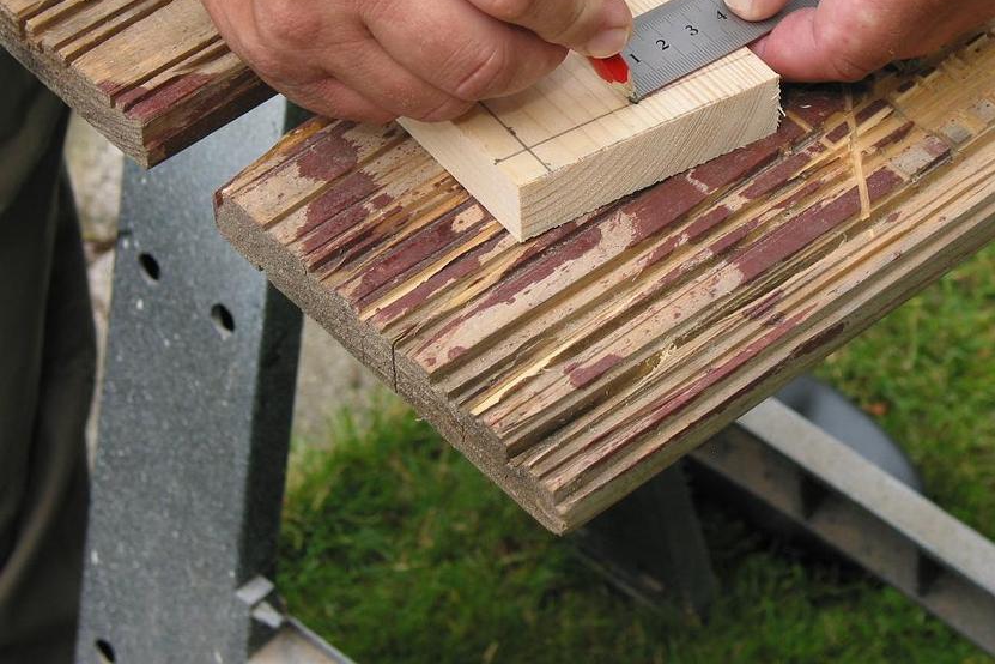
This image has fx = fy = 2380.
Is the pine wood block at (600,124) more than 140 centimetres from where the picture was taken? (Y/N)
N
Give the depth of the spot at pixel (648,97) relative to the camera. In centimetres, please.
66.2
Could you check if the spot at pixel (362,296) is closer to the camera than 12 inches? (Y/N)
N
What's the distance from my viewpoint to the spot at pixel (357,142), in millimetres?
663
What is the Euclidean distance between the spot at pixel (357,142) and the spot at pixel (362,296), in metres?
0.056
